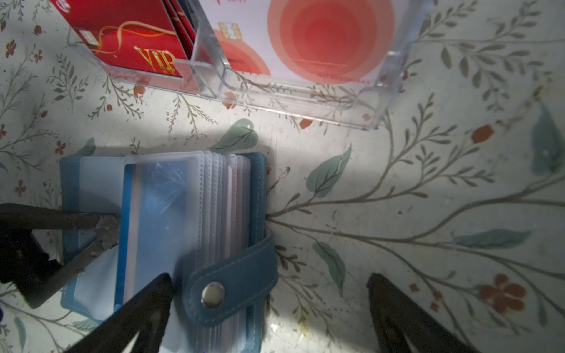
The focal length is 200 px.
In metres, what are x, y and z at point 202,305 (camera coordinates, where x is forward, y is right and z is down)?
(0.077, -0.027, 0.049)

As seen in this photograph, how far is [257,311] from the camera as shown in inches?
4.28

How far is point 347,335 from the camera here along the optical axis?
10.2cm

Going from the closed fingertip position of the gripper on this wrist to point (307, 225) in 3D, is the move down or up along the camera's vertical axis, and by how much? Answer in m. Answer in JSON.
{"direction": "up", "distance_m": 0.022}

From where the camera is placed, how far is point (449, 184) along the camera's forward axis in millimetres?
97

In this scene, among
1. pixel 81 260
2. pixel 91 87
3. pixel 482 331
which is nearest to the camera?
pixel 482 331

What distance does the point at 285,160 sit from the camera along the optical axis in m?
0.118

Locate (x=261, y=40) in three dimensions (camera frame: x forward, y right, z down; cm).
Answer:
(10.0, -0.5, -6.2)

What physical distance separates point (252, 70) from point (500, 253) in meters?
0.152

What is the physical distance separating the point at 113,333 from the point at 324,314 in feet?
0.301

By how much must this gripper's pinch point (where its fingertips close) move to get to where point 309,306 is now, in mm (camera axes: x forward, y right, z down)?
(13, 21, 18)

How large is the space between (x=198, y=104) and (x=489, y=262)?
17.8 centimetres

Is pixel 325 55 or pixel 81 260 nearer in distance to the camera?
pixel 325 55

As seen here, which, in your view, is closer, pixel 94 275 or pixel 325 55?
pixel 325 55

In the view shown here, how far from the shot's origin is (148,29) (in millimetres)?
109

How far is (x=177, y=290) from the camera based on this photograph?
0.093 metres

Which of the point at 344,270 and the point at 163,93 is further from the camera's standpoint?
the point at 163,93

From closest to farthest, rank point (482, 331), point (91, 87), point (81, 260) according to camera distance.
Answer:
point (482, 331) → point (81, 260) → point (91, 87)

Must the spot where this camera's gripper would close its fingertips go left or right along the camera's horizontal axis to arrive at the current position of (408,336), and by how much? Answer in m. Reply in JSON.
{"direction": "right", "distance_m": 0.048}

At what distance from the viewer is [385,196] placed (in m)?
0.103

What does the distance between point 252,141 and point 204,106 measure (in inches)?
1.67

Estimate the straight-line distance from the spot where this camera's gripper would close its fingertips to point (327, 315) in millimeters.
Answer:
38

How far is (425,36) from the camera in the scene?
106 millimetres

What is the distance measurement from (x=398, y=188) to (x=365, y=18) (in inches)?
2.93

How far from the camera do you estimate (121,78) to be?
0.153m

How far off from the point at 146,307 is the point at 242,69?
12.3 centimetres

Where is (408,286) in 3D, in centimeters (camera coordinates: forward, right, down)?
(9.7, 6.7, 5.3)
